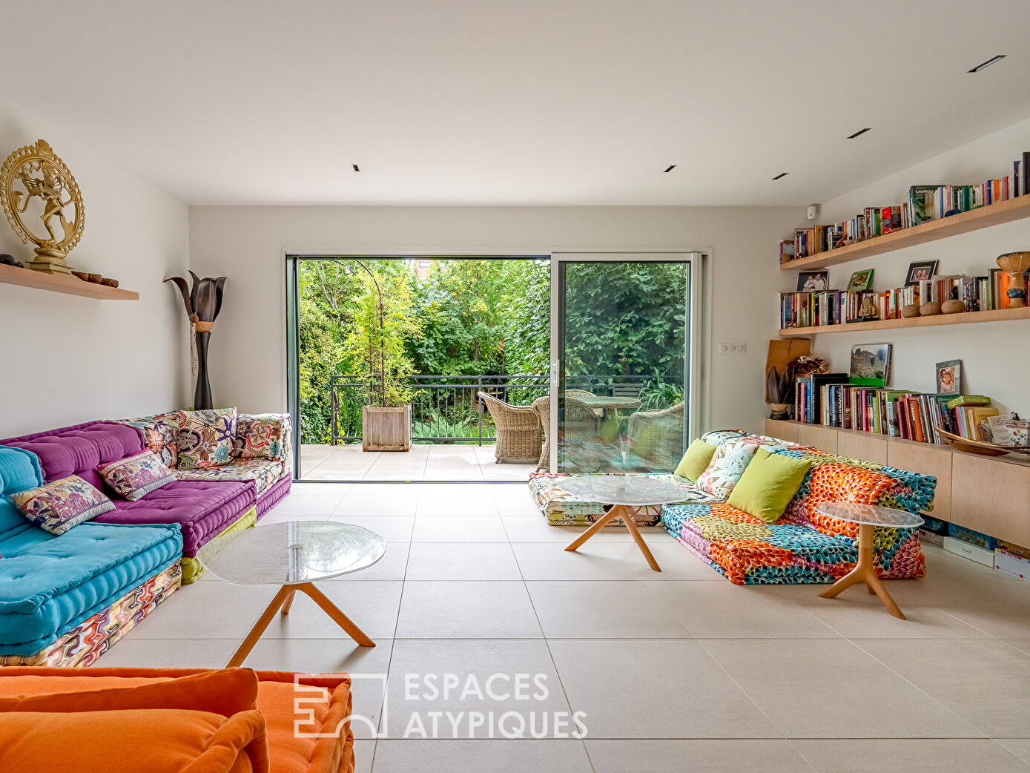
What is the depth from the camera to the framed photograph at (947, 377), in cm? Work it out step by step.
Edges: (949, 360), (949, 394)
True size parallel to the image plane ≈ 22.5 cm
Size in pixels = 394 - 360 = 34 px
Focal length ≈ 570 px
Depth = focal length × true size / size in pixels = 570 × 22.5 / 34 = 377.2 cm
